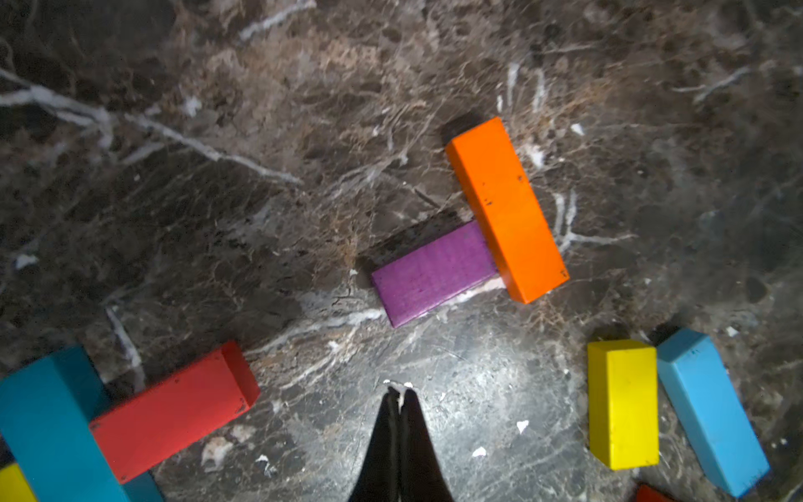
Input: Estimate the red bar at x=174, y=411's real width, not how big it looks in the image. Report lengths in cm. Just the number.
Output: 2.9
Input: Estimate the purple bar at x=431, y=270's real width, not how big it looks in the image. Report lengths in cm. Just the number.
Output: 2.8
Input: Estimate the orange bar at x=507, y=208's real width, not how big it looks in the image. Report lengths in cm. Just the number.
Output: 3.2
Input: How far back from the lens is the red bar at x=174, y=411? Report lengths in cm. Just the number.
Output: 12.4
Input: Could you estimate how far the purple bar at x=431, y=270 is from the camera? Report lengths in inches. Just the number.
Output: 5.5
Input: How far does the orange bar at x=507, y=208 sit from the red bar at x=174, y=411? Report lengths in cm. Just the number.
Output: 17.8
